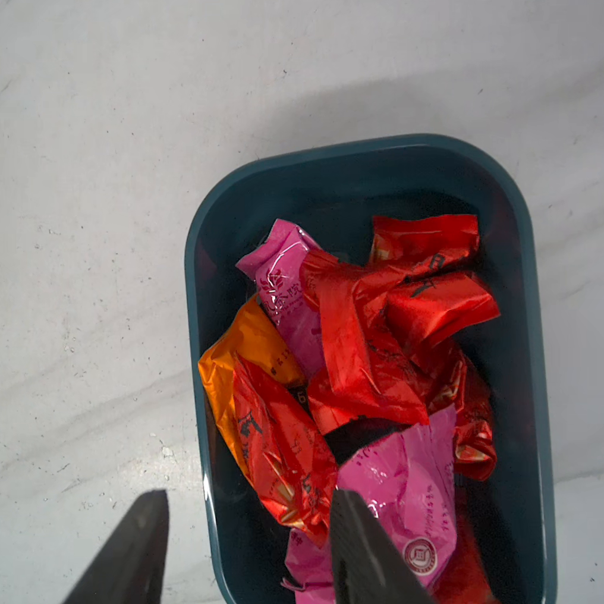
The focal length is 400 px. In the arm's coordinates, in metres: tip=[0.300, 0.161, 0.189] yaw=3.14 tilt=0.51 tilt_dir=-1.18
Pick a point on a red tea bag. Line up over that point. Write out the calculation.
Red tea bag: pixel (293, 470)
Going straight down, the gripper lands at: (303, 385)
Offset right in the picture ≈ -0.001 m
Offset up in the picture ≈ -0.029 m
Picture right, in the arm's axes = (cos(yaw), sin(yaw)) = (cos(3.14), sin(3.14)) = (-1.000, 0.002)
Picture up, in the arm's axes = (-sin(yaw), cos(yaw)) = (-0.002, -1.000)
Move = offset right * picture right + offset up * picture up = -0.001 * (-1.000, 0.002) + (-0.029) * (-0.002, -1.000) = (0.001, 0.029) m
New position = tip + move = (0.300, 0.161) + (0.001, 0.029) = (0.301, 0.190) m
Length of the move = sqrt(0.001^2 + 0.029^2) = 0.029 m
Lined up to begin with (within 0.02 m)? 0.029 >= 0.02, so no
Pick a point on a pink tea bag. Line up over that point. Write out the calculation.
Pink tea bag: pixel (273, 262)
Going straight down, the gripper lands at: (303, 385)
Offset right in the picture ≈ -0.017 m
Offset up in the picture ≈ 0.064 m
Picture right, in the arm's axes = (cos(yaw), sin(yaw)) = (cos(3.14), sin(3.14)) = (-1.000, 0.002)
Picture up, in the arm's axes = (-sin(yaw), cos(yaw)) = (-0.002, -1.000)
Move = offset right * picture right + offset up * picture up = -0.017 * (-1.000, 0.002) + 0.064 * (-0.002, -1.000) = (0.017, -0.064) m
New position = tip + move = (0.300, 0.161) + (0.017, -0.064) = (0.317, 0.097) m
Length of the move = sqrt(0.017^2 + (-0.064)^2) = 0.066 m
Lined up to begin with (within 0.02 m)? 0.066 >= 0.02, so no
